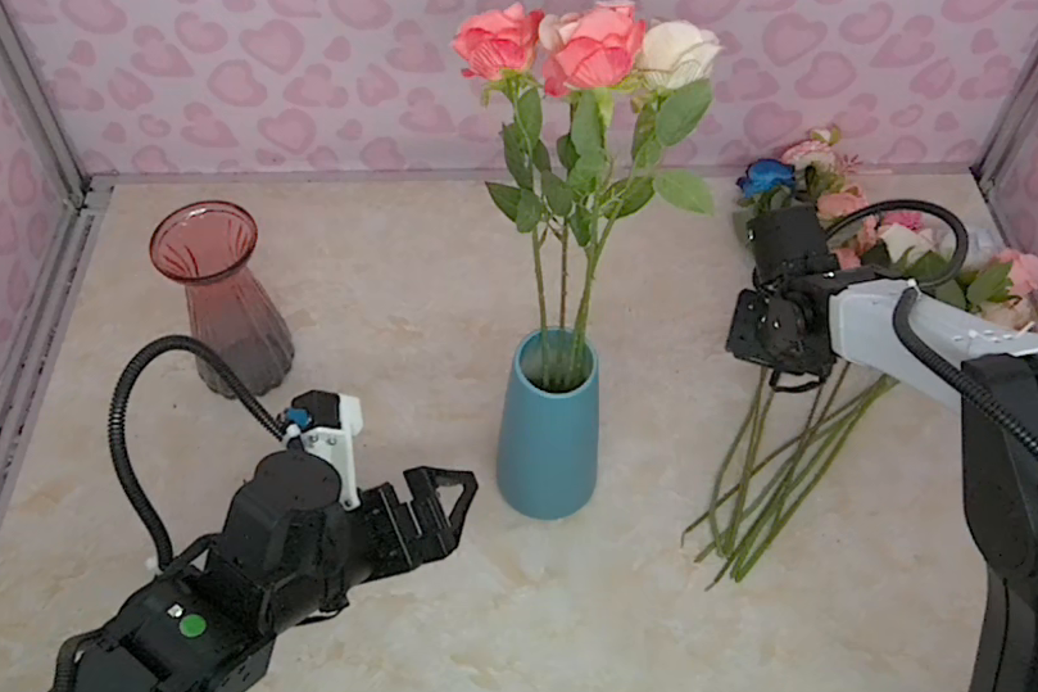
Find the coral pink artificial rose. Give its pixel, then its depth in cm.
(499, 44), 71.7 cm
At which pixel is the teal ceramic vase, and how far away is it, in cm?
(552, 399), 78.3 cm
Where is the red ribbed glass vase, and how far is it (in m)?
(204, 247), 0.925 m
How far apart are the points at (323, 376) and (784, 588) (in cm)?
50.8
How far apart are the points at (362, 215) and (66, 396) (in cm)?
39.8
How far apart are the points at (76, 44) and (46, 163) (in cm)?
17.7
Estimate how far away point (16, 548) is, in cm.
93.2
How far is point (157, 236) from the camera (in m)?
0.898
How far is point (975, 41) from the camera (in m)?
1.119
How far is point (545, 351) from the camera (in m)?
0.820
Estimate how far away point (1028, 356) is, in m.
0.577
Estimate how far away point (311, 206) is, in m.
1.218
